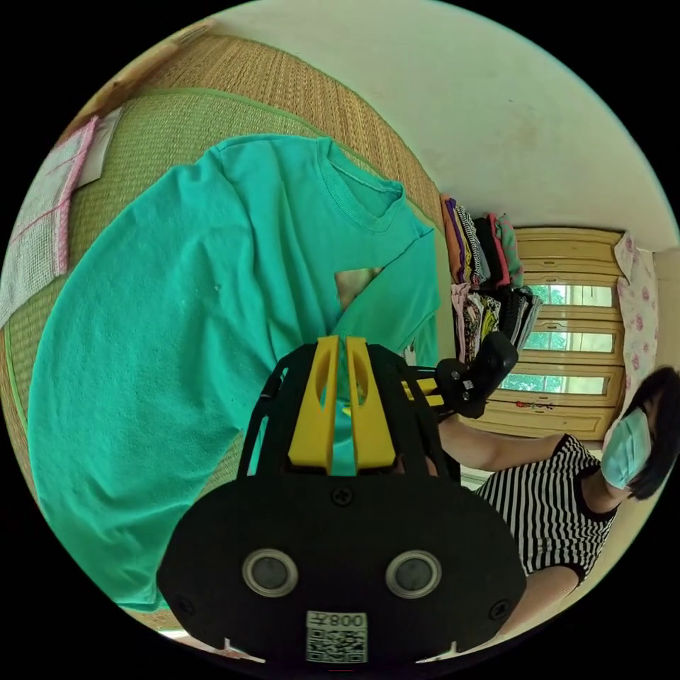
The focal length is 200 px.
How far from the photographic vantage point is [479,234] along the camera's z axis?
1015 millimetres

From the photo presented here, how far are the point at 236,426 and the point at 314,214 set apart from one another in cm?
27.1

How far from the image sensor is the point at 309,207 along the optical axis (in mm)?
222

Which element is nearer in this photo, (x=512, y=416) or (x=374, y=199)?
(x=374, y=199)

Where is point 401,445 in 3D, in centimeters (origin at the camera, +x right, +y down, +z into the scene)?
(2.2, 3.6, 6.5)

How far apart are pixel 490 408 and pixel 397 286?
2074 mm

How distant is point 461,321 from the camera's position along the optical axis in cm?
90.9

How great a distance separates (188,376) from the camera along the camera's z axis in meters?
0.138

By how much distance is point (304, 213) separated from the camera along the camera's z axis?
0.220m

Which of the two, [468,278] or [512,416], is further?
[512,416]

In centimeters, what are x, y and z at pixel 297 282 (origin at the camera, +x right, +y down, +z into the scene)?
(-5.0, -7.1, 21.2)

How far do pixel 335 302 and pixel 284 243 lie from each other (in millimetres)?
111

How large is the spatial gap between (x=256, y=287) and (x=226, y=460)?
176 millimetres

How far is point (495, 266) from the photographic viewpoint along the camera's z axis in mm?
1048

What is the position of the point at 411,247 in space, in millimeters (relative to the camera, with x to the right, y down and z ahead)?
(177, -254, 457)

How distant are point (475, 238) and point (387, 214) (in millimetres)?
891

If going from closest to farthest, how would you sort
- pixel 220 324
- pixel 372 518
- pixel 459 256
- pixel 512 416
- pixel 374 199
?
pixel 372 518
pixel 220 324
pixel 374 199
pixel 459 256
pixel 512 416

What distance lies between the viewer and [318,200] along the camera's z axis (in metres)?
0.231

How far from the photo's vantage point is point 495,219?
94.2 cm

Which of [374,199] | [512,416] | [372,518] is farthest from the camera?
[512,416]

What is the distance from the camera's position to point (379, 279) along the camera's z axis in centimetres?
35.0

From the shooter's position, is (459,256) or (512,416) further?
(512,416)

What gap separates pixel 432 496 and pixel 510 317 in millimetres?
1582
